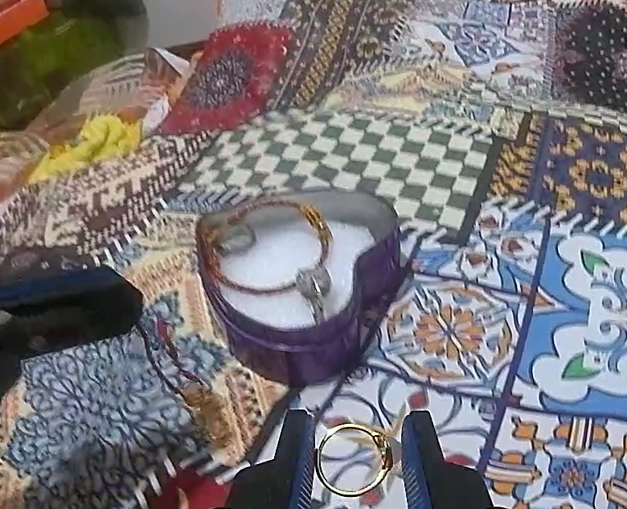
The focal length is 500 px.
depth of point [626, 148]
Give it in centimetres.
30.6
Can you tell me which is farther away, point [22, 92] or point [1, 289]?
point [22, 92]
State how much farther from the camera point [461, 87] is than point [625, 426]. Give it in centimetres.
32.6
